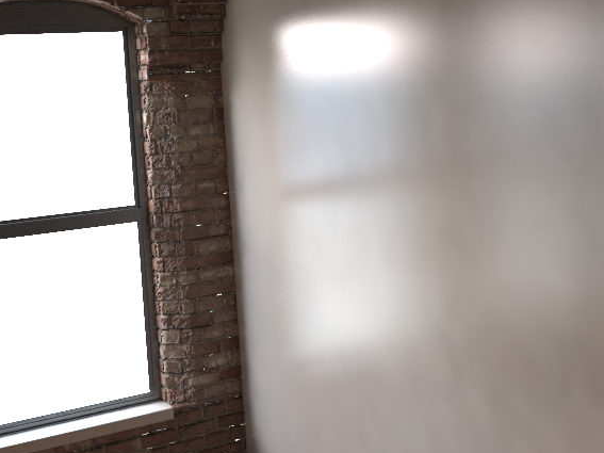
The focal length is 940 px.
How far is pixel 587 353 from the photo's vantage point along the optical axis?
2691mm

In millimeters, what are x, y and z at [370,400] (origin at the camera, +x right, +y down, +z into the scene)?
(282, 705, 3944)

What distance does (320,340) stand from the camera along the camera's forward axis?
14.2 ft

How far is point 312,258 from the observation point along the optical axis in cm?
428

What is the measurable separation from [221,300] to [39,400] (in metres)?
1.02

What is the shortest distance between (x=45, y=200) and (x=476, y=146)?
105 inches

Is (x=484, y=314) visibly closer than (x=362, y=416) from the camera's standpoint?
Yes

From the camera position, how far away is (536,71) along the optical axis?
107 inches

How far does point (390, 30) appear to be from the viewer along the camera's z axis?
3422 mm

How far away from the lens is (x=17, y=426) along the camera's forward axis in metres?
4.96

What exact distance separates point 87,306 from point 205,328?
61cm

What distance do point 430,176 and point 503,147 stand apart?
0.44 metres

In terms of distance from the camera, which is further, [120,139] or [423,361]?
[120,139]

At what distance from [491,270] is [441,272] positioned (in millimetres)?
300

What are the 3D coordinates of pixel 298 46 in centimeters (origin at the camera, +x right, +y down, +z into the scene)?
(-2, -80, 414)

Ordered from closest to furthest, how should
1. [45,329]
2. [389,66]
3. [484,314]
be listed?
[484,314]
[389,66]
[45,329]

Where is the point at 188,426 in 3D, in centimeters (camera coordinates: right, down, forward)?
(-59, 105, 518)

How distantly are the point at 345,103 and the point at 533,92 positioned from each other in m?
1.19

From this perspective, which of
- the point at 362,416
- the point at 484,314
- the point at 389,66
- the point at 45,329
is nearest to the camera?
the point at 484,314

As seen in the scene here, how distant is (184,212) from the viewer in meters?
5.04

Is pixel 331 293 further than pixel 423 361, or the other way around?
pixel 331 293

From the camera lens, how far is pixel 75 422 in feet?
16.5

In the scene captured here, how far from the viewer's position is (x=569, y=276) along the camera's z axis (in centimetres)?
271
